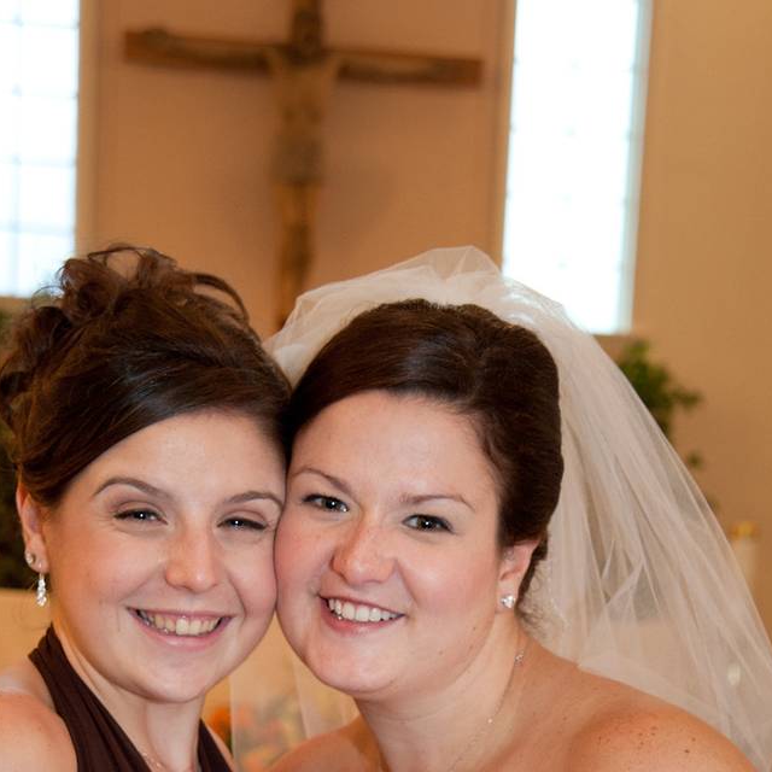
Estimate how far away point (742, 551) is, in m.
4.801
